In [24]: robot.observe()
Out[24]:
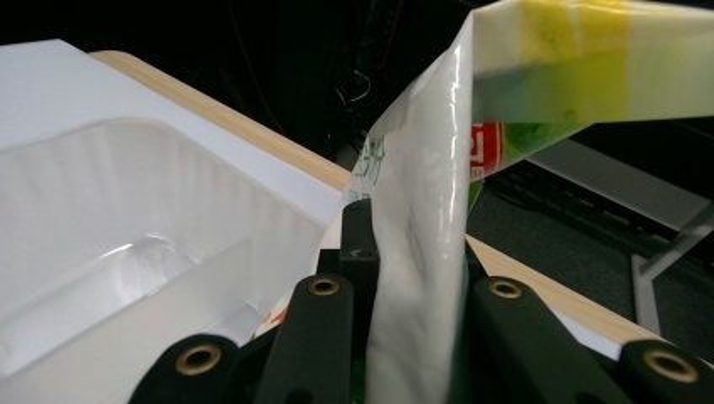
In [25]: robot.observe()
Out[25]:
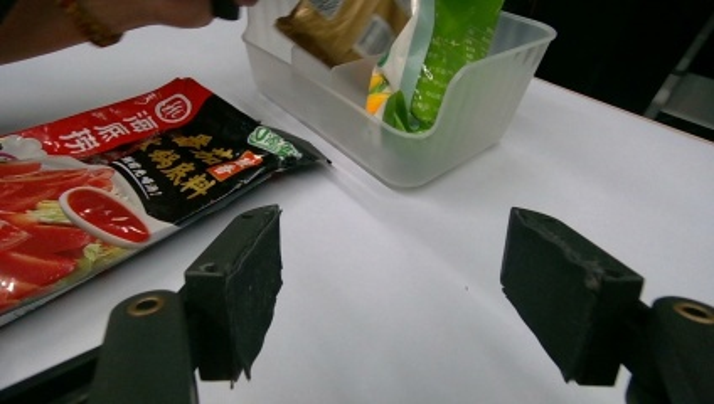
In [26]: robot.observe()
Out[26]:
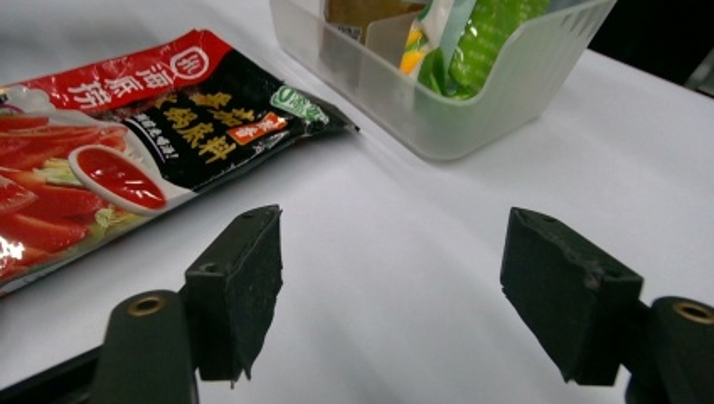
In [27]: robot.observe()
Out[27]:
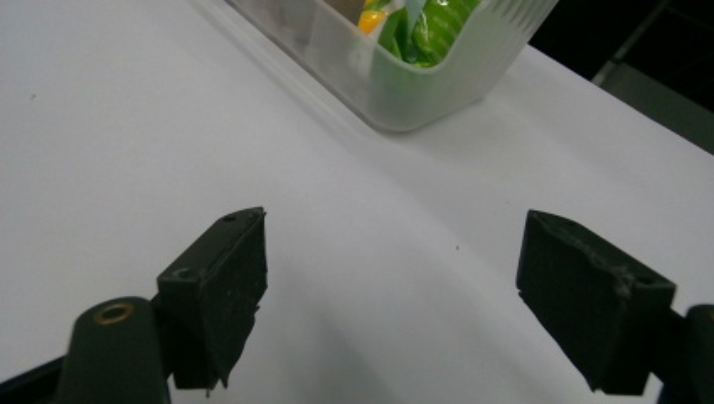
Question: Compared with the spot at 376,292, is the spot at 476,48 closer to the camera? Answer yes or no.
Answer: No

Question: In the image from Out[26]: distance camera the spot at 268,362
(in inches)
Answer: It's roughly 5.8 inches from the lens.

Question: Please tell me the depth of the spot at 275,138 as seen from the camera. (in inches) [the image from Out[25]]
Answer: That's 9.8 inches.

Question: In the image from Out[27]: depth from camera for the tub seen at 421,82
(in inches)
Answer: Around 7.6 inches.

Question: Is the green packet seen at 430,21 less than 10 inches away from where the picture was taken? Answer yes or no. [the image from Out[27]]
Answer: Yes

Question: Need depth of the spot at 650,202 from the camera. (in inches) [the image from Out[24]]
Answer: Its depth is about 53.7 inches.

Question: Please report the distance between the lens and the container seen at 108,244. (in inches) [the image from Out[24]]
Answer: Its depth is about 9.4 inches.

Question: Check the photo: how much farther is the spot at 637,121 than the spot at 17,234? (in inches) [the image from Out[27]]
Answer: 8.0 inches.

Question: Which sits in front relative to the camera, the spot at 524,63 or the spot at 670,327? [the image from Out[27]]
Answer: Closer: the spot at 670,327

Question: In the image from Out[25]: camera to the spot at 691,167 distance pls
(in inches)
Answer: About 12.0 inches from the camera.

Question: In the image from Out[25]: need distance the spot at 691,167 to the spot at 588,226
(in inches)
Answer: My estimate is 5.8 inches.

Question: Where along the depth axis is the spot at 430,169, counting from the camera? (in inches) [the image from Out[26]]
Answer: It's about 9.2 inches away.

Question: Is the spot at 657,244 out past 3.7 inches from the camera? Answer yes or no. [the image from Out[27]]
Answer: Yes

